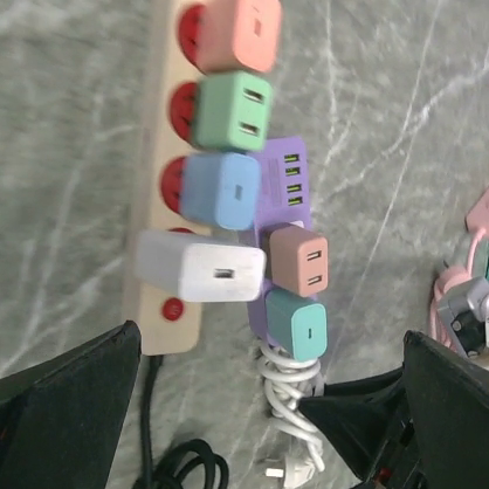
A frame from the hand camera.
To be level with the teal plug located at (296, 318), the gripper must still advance 9.8 centimeters.
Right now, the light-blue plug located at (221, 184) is 13.3 centimeters from the gripper tips.
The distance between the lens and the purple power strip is 33.0 centimeters.
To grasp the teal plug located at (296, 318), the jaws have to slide right.
